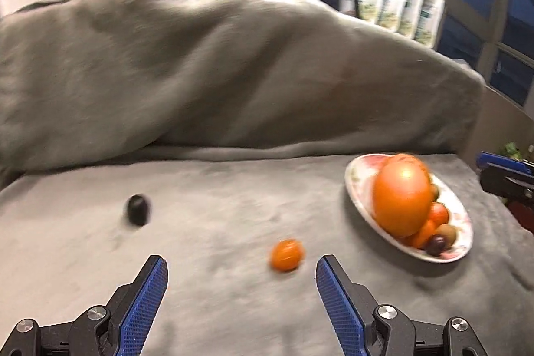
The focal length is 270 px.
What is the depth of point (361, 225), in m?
0.260
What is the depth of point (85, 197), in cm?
24.4
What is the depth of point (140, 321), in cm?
8.0
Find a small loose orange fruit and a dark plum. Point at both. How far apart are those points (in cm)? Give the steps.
Small loose orange fruit: at (286, 255), depth ~ 20.6 cm
Dark plum: at (137, 209), depth ~ 22.4 cm
Difference across the image ~ 13.3 cm
Depth difference = 22.4 - 20.6 = 1.8 cm
Distance = sqrt(difference across the image**2 + depth difference**2) = sqrt(13.3**2 + 1.8**2) = 13.4 cm
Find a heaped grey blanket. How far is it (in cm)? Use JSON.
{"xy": [204, 75], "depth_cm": 24.8}
